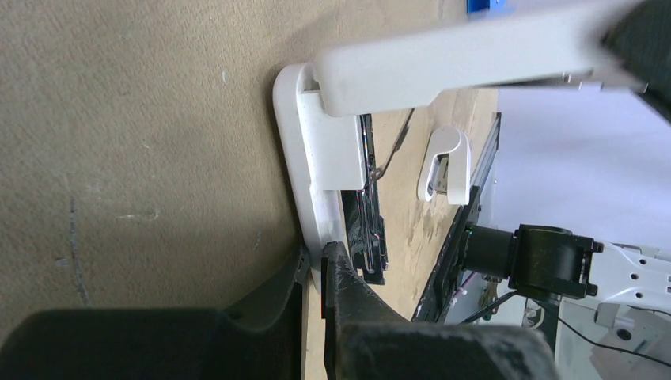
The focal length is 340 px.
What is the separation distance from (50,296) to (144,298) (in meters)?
0.02

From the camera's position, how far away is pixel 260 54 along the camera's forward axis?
115 millimetres

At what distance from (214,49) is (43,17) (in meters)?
0.04

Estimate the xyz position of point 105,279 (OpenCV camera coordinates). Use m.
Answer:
(-0.058, 0.021, 0.083)

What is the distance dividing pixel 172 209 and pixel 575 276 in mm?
425

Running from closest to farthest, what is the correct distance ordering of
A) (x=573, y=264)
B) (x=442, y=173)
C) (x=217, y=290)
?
(x=217, y=290) < (x=442, y=173) < (x=573, y=264)

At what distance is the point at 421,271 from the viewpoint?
0.35 meters

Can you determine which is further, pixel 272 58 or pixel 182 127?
pixel 272 58

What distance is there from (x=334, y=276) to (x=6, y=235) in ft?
0.25

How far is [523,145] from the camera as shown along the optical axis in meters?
0.65

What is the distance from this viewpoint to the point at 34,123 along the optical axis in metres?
0.07

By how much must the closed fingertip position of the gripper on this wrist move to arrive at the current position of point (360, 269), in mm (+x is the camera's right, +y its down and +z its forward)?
(17, 10, 7)

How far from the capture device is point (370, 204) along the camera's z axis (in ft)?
0.48

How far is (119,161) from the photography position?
0.268 feet

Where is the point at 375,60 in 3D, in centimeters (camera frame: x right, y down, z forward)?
(1.0, -3.9, 9.9)

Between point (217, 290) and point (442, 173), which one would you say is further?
point (442, 173)

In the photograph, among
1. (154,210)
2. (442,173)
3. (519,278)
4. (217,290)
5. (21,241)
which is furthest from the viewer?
(519,278)

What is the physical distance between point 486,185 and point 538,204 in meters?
0.17

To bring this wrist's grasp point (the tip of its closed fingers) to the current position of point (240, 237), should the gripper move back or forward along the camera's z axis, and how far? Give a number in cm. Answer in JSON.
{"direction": "back", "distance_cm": 2.7}

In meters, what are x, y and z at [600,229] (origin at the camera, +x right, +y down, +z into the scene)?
(0.512, 0.071, 0.664)

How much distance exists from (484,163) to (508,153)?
0.13m

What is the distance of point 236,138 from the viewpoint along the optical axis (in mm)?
112

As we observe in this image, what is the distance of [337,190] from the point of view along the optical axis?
0.417 feet

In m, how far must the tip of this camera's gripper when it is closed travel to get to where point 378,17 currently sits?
0.13

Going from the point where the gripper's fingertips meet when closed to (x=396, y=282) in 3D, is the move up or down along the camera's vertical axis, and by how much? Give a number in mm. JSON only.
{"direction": "down", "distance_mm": 50}

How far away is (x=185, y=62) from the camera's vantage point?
9.2 cm
